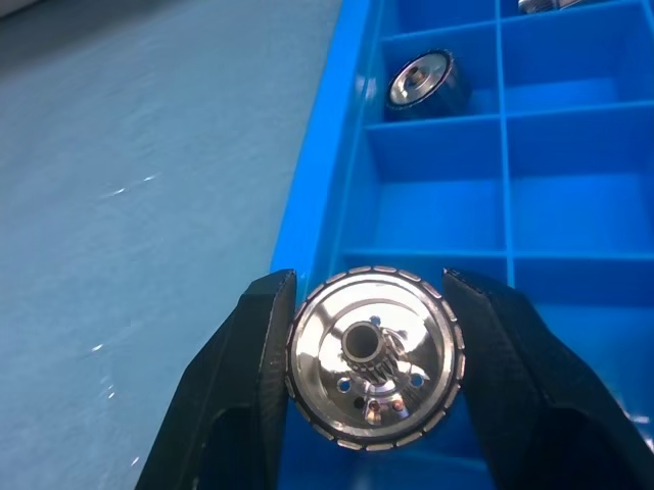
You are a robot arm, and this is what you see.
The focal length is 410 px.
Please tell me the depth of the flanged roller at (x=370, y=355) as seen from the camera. 8.7 centimeters.
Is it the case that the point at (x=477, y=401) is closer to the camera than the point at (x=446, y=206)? Yes.
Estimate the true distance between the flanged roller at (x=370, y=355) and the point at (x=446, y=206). 9.8 centimeters.
